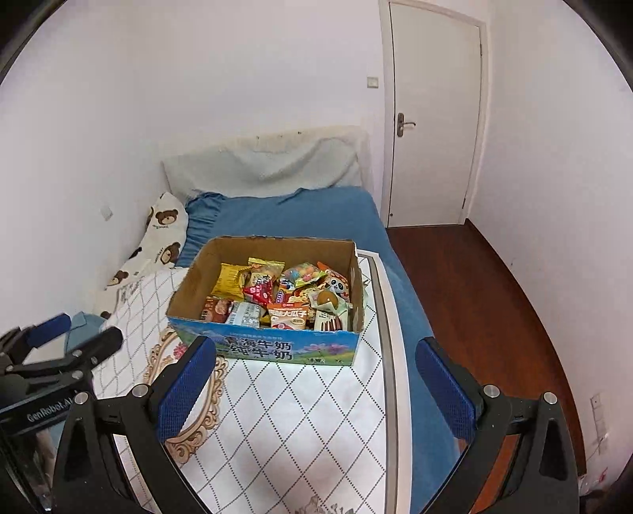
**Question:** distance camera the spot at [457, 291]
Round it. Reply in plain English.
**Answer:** I'd estimate 5 feet.

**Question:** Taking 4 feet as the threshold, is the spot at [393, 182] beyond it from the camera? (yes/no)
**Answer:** Yes

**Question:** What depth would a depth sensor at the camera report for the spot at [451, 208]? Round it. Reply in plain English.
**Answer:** It's 6 feet away.

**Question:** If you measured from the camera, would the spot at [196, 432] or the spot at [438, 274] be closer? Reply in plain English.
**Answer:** The spot at [196, 432], I think.

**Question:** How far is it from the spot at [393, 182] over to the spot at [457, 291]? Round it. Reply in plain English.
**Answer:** Just about 3 feet.

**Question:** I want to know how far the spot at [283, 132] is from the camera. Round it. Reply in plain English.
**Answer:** About 5 feet from the camera.

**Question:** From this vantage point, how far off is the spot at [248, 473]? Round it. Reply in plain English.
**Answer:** 1 foot, roughly.

